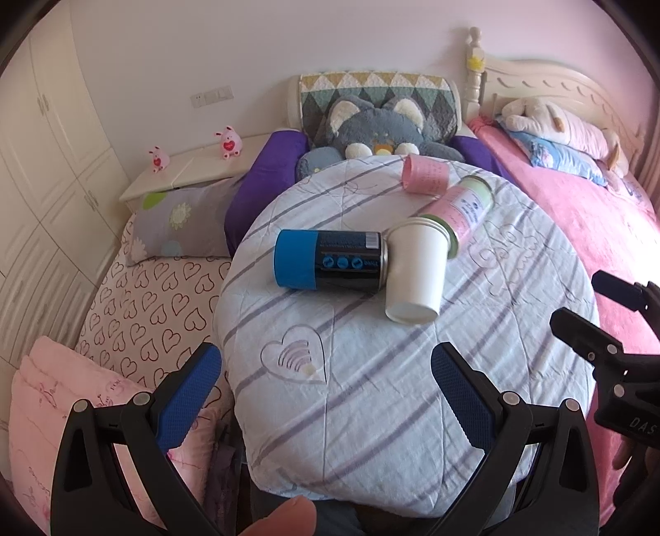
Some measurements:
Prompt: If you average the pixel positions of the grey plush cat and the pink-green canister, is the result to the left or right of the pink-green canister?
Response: left

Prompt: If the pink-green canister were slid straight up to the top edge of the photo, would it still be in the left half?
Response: no

